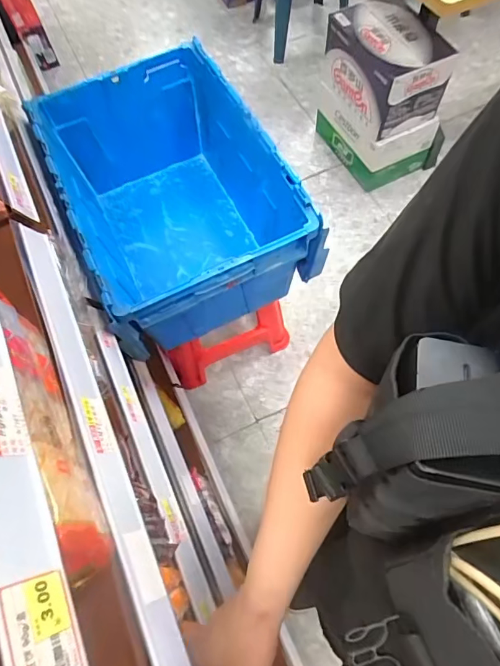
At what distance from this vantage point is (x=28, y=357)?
1.347ft

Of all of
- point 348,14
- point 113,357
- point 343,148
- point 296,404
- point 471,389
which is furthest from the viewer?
point 343,148

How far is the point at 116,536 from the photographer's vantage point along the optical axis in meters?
0.410

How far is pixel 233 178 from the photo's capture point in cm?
113.4

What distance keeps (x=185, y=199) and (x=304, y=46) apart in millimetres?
1630

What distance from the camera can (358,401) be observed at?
1.182 ft

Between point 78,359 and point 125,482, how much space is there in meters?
0.150

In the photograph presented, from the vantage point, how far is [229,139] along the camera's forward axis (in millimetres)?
1071

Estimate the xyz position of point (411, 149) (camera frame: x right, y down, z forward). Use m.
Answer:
(0.611, -0.695, 1.695)

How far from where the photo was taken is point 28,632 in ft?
0.731

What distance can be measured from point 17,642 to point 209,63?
108.3 centimetres

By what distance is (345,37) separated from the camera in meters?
1.500

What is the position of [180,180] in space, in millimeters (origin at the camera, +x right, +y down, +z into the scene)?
(-193, -421, 1238)

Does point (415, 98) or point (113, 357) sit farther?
point (415, 98)

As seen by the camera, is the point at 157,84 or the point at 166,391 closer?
the point at 157,84

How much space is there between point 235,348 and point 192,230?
425mm

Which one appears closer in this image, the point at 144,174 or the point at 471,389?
the point at 471,389

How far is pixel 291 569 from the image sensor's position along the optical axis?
0.410 m

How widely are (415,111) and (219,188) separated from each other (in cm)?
80.0

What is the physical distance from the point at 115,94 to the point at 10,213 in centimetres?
65.5

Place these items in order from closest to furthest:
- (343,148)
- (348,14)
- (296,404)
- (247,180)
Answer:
(296,404)
(247,180)
(348,14)
(343,148)

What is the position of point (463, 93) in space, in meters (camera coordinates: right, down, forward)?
(0.959, -1.079, 2.016)

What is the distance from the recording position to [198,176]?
4.107 feet
